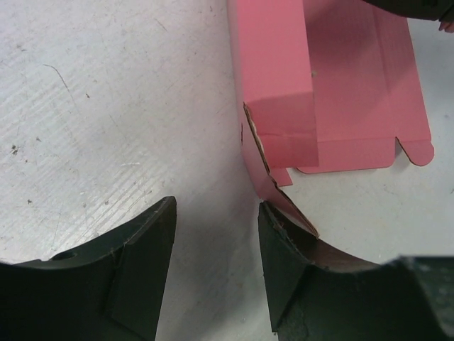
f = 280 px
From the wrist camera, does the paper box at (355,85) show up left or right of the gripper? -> Right.
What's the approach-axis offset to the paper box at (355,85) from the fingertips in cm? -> Roughly 9.1cm.
